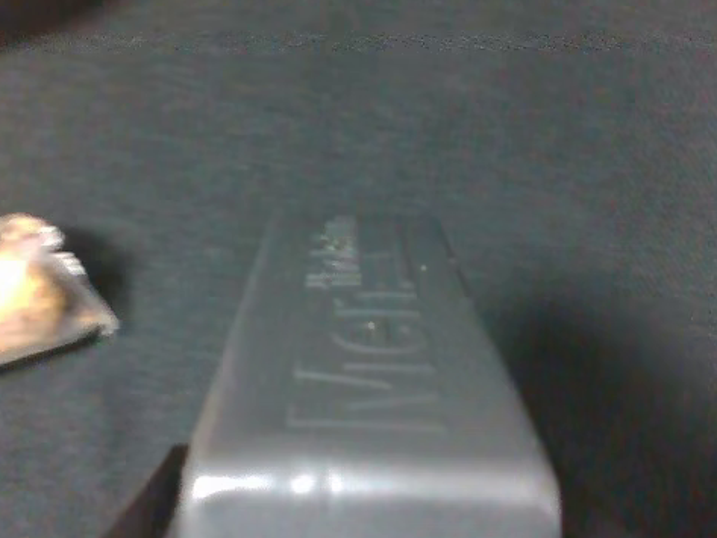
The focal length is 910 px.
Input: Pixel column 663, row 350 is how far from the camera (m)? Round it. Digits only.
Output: 0.32
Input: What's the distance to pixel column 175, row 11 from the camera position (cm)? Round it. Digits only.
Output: 30
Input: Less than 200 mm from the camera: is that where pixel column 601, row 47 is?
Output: No.
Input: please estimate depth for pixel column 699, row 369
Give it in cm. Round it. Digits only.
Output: 32
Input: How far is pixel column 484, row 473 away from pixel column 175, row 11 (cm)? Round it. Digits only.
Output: 25
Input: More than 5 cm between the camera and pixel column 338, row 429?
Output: Yes.
